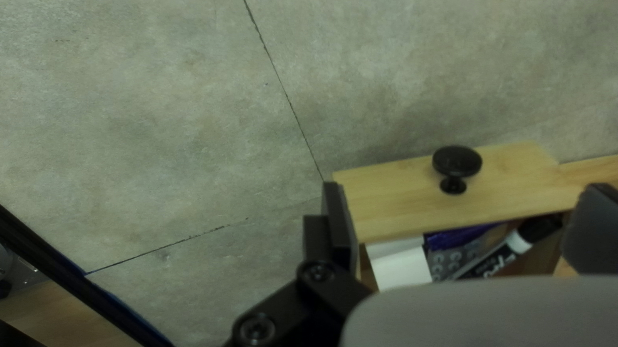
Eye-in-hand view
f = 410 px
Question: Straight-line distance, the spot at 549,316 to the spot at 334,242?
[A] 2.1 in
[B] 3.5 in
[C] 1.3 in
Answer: [A] 2.1 in

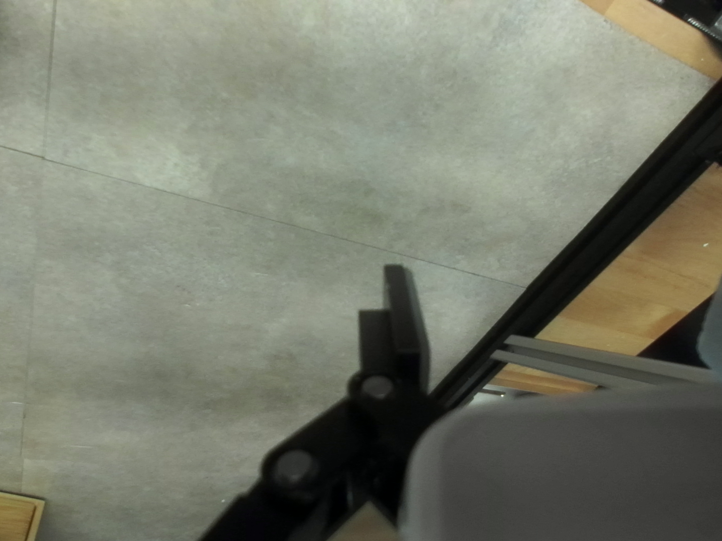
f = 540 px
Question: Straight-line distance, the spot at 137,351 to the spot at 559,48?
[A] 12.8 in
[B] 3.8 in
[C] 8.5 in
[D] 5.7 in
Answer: [A] 12.8 in

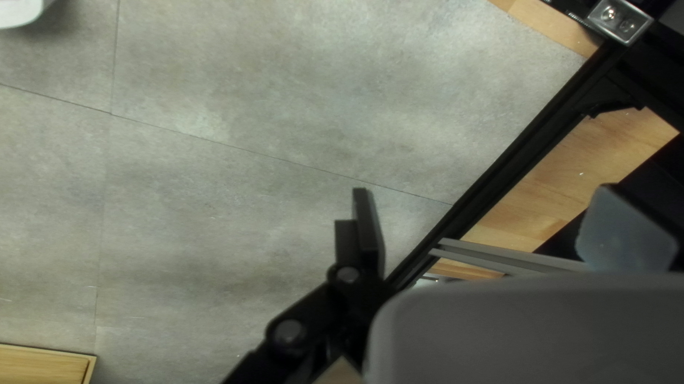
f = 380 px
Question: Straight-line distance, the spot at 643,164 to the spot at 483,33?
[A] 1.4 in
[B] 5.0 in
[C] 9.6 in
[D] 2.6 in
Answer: [C] 9.6 in

